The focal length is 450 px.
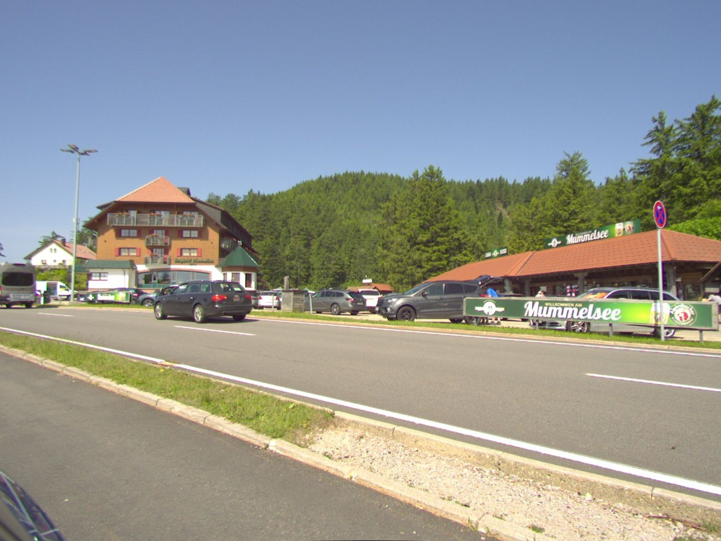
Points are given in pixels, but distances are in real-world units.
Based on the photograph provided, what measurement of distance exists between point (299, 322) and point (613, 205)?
238 ft

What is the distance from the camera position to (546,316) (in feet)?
38.3

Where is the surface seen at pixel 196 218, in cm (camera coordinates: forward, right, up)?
(7284, -2641, 814)

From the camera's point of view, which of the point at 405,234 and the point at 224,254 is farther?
the point at 224,254

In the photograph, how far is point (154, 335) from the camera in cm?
1202

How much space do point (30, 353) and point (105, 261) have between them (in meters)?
68.5

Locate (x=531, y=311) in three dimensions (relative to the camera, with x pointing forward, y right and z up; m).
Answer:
(11.93, 4.57, -1.06)

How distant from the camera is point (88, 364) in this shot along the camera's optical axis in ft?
24.0

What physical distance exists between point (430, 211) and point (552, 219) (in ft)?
62.9

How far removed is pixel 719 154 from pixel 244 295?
6157cm

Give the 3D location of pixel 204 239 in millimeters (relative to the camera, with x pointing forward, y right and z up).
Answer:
(71642, -24563, 4751)

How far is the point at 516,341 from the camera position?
34.0ft

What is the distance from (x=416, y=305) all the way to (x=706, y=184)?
5653cm

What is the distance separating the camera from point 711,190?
5422 cm

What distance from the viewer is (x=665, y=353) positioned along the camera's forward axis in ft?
27.4

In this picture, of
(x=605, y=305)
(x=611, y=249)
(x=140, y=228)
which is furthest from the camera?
(x=140, y=228)

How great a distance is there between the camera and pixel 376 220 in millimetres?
74647

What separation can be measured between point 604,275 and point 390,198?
4702cm

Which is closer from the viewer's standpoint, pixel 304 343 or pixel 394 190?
pixel 304 343

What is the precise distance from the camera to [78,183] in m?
31.7

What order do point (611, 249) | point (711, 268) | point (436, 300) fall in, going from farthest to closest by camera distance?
1. point (611, 249)
2. point (711, 268)
3. point (436, 300)

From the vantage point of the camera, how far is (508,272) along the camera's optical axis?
38.9m

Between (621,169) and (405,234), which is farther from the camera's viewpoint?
(621,169)
